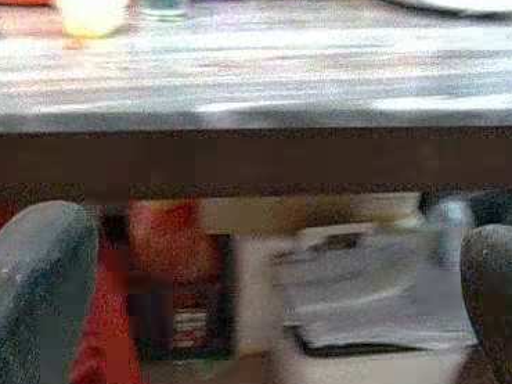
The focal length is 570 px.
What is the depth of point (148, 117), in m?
0.395
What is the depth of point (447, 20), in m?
0.759
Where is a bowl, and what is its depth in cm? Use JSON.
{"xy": [93, 4], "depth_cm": 56.3}
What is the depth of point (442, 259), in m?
1.010
